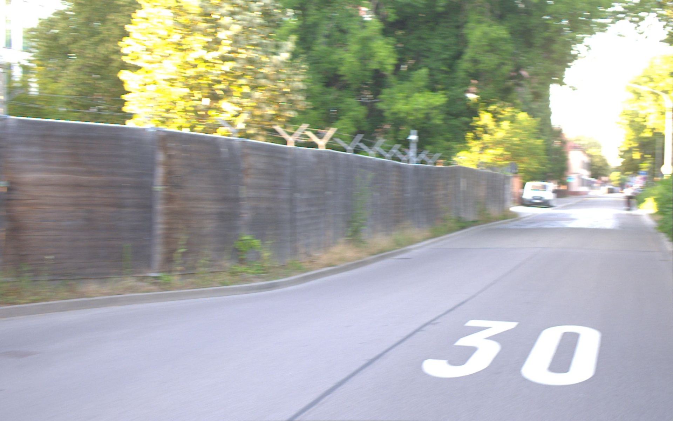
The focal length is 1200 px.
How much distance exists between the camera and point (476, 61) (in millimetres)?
39951

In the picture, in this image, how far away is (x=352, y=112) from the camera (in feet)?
127

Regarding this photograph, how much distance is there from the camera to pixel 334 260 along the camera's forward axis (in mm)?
22418

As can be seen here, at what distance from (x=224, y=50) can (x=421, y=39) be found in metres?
18.6

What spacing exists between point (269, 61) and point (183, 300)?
958cm

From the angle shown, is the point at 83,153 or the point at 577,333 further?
the point at 83,153

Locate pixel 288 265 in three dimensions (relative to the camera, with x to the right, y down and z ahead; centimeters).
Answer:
(-77, 99, 2019)

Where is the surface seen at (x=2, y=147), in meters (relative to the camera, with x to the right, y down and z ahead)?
(-4.06, -0.71, 14.73)

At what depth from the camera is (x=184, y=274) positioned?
17169mm

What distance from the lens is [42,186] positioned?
15.3 meters

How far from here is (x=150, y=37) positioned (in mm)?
25621

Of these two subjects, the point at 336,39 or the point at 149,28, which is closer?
the point at 149,28

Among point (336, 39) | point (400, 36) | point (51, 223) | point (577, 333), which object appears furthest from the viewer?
point (400, 36)

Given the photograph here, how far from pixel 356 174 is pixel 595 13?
1767 centimetres

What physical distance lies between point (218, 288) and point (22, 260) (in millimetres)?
2972

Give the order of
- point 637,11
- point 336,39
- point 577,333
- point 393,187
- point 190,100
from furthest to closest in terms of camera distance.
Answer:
point 637,11 > point 336,39 > point 393,187 > point 190,100 > point 577,333

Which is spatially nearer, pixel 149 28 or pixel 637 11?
pixel 149 28

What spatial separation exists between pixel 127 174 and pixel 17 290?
2330 millimetres

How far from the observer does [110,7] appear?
30274 mm

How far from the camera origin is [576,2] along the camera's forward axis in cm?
4227

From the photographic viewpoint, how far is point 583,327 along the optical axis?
1318 centimetres

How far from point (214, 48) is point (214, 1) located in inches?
37.0

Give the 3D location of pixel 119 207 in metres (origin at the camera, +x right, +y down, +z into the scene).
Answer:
(-2.91, 0.02, 16.24)
